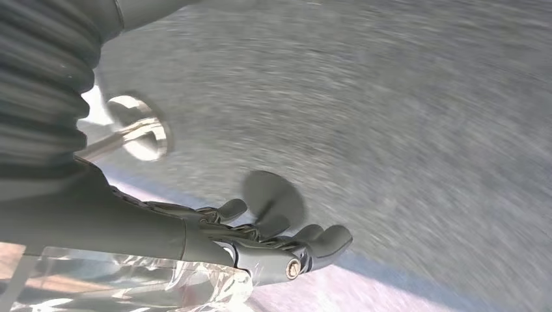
Depth estimate for the surface at (168, 22), please.

around 89.3 centimetres

